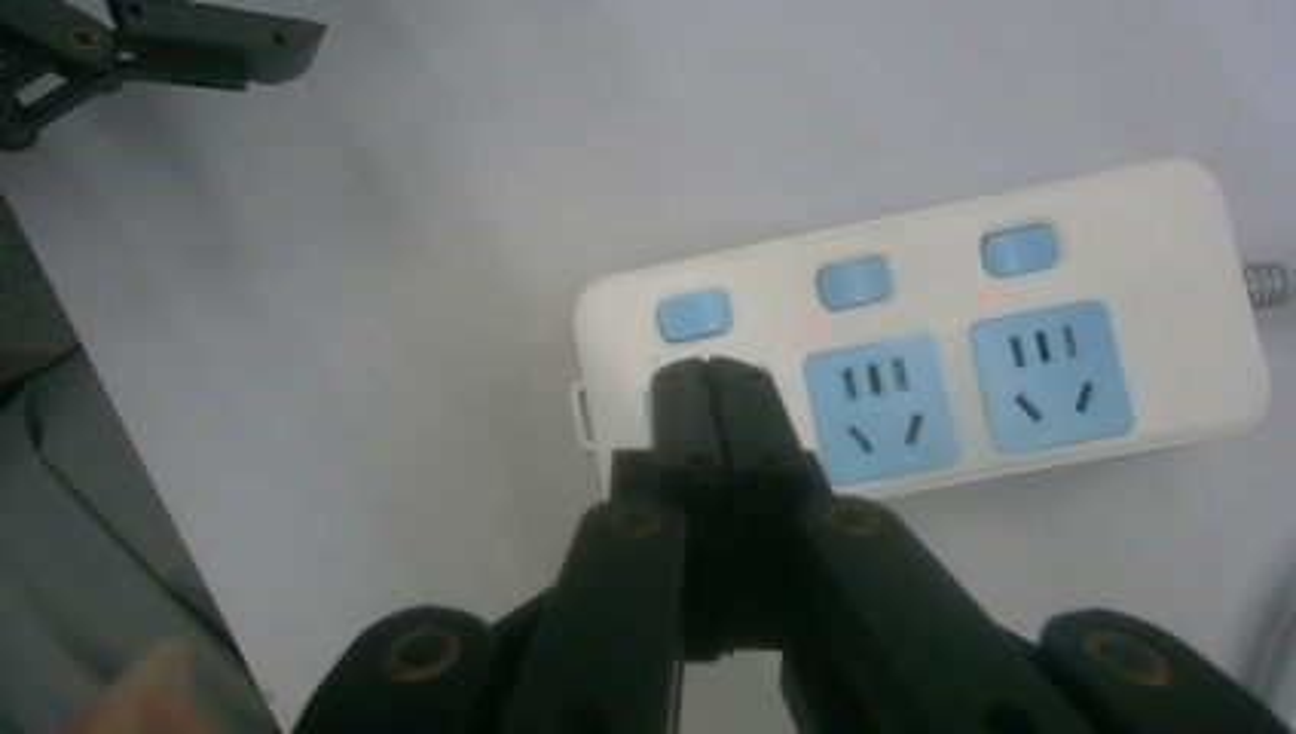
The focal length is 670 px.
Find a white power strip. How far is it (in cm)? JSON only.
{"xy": [1163, 215], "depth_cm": 16.4}
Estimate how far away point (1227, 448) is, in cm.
18.7
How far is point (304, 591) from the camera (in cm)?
21.3
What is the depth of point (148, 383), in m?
0.220
